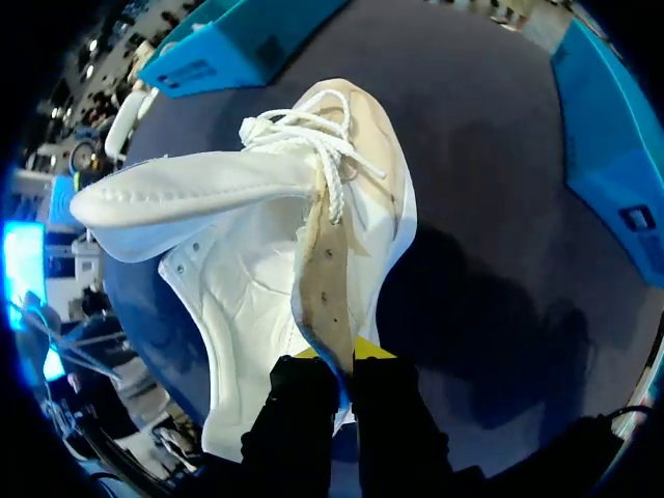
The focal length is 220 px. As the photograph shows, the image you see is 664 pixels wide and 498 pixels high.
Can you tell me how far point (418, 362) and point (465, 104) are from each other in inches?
11.10

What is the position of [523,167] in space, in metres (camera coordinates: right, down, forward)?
(0.188, -0.093, 0.161)

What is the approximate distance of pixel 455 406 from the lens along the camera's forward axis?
6.95 inches

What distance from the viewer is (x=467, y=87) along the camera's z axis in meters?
0.171

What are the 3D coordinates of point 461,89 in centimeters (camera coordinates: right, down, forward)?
(13.4, -19.3, 17.3)

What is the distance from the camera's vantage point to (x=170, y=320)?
0.276 meters

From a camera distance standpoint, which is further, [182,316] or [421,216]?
[182,316]

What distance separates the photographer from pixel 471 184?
0.177 m

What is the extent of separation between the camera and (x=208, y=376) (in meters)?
0.255

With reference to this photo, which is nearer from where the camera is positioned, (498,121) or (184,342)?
(498,121)

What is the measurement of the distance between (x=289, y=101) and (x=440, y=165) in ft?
0.652

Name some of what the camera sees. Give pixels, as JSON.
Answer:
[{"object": "tongue", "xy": [187, 191]}, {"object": "white laces", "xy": [302, 125]}]

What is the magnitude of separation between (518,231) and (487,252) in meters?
0.044

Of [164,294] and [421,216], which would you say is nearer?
[421,216]

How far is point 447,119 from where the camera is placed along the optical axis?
0.180 meters

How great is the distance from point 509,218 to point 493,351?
13.4 cm

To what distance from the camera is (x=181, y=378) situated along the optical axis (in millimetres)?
278

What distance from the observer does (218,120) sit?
25.0cm
